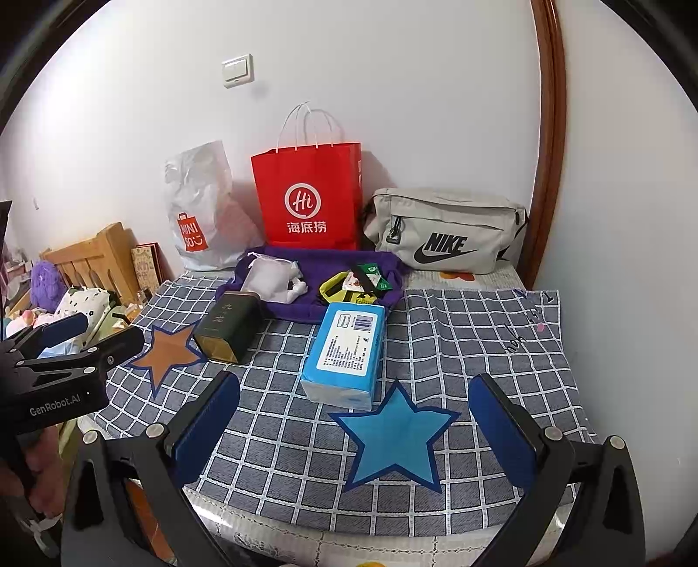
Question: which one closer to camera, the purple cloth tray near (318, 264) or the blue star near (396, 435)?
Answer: The blue star.

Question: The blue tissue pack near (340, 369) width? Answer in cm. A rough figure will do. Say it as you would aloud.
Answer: Nine centimetres.

